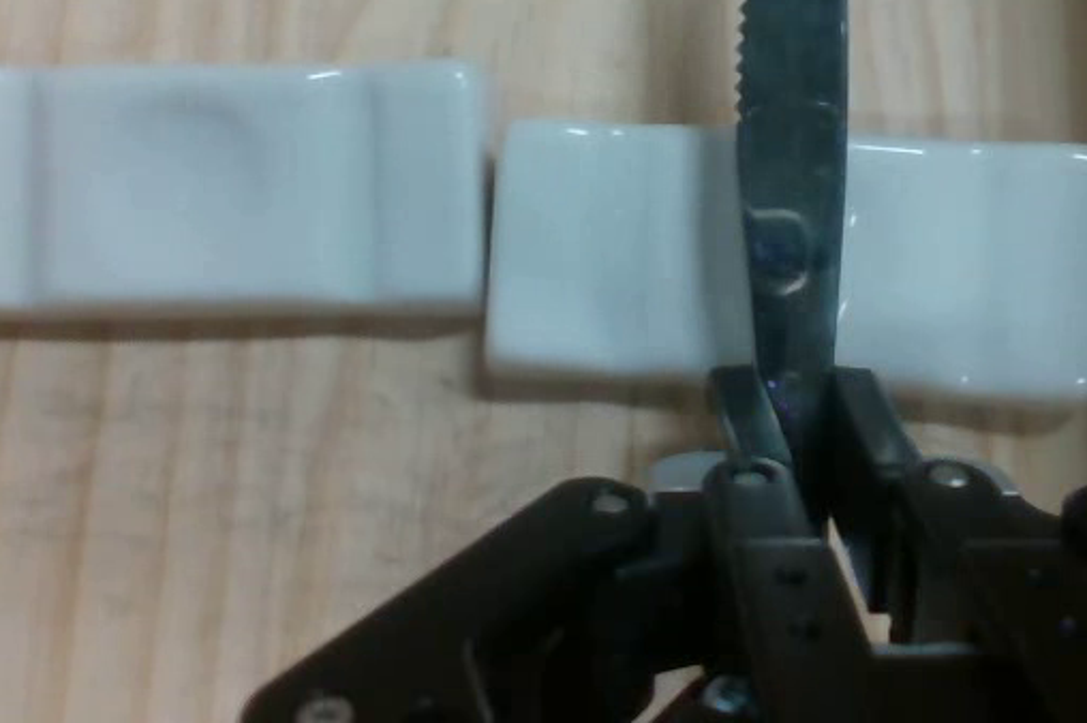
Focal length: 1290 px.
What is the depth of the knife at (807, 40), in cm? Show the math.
Physical span ≈ 1.5 cm
Opposite edges: (741, 39), (846, 42)
Span in the image = √((846 − 741)² + (42 − 39)²) = 105 px
Distance = focal length × physical span ÷ span in the image = 1290 × 1.5 ÷ 105 = 18.4 cm
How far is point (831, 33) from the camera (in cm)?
18.4
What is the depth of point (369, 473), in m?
0.238
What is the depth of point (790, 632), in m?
0.104
